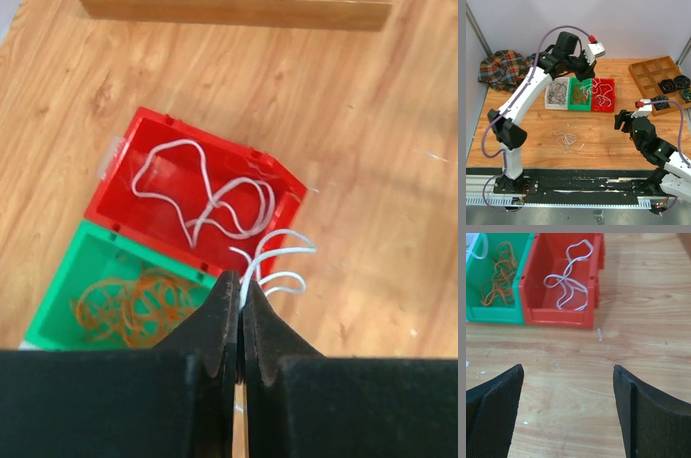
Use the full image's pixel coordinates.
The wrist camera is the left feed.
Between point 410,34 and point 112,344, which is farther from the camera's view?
point 410,34

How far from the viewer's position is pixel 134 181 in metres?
0.43

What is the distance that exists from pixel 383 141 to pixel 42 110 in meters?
0.40

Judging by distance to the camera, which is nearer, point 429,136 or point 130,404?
point 130,404

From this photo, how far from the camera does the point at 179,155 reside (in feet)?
1.44

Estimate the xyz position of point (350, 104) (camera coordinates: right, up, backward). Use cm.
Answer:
(13.7, 14.0, -45.9)

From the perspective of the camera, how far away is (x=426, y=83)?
45.5cm

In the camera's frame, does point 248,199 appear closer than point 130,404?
No

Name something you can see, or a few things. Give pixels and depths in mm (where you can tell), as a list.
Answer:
- red bin [198,133]: 388 mm
- white cable [271,254]

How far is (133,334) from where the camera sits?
0.42 metres

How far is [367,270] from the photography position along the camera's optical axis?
430mm

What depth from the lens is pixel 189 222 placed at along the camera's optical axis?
445 mm

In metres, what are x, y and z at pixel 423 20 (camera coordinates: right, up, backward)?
(0.225, 0.241, -0.467)

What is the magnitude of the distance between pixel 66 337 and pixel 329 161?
1.059 feet

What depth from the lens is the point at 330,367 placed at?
0.03 metres

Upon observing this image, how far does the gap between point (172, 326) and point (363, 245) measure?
219 millimetres

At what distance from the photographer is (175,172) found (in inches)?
18.15

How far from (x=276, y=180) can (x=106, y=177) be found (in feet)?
0.53
